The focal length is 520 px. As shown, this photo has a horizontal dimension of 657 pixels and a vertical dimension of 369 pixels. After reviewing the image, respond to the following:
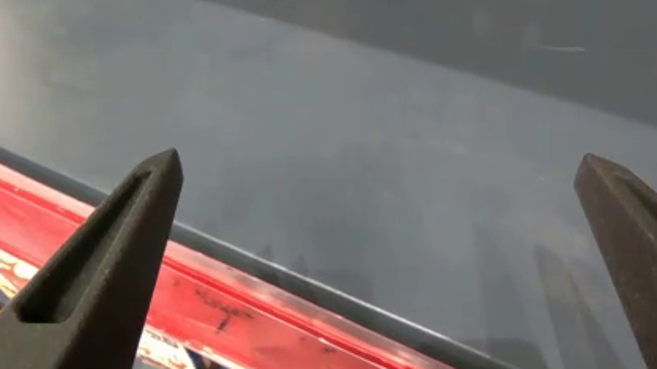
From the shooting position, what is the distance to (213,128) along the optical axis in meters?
0.278

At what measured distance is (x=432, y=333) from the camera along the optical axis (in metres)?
0.199

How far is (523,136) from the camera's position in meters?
0.269

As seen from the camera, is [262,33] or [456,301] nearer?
[456,301]

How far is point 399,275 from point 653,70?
22.0 cm

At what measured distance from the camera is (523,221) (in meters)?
0.232

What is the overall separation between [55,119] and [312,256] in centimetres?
16.8

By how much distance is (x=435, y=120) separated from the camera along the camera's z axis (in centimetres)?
27.8

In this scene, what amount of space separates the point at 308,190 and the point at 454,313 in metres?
0.089

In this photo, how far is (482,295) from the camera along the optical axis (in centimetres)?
20.9

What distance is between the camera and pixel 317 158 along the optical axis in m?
0.262

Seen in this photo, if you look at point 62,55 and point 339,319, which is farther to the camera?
point 62,55

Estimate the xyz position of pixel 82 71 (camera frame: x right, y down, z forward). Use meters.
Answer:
(-0.146, -0.067, 0.311)

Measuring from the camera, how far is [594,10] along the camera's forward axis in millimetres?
350

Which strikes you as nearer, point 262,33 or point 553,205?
point 553,205

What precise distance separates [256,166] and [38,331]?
18.5cm

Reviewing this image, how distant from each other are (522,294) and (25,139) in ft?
0.842

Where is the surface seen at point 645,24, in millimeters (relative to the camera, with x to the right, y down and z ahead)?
(214, -108, 338)

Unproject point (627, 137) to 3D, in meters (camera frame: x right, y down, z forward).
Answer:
(0.160, -0.025, 0.268)

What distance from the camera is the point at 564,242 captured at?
8.80 inches

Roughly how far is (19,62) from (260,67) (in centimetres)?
14.8
